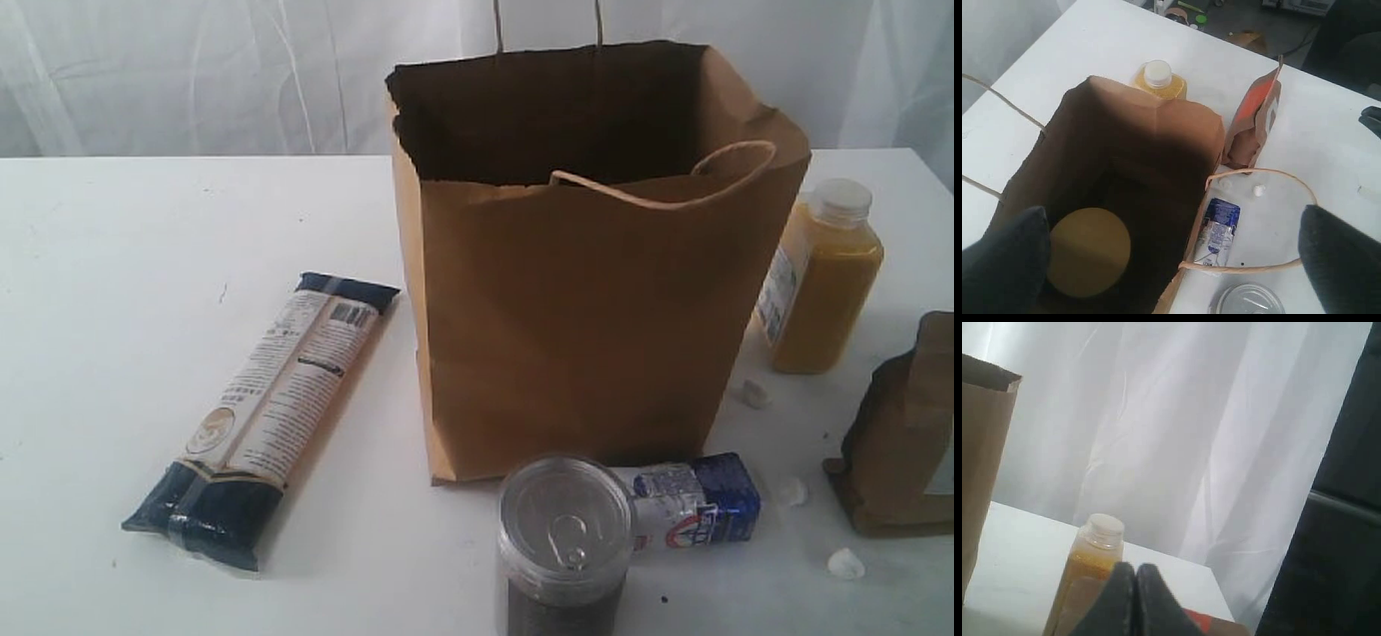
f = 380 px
Relative to my fingers, the juice bottle at [1090, 557] is on my left.
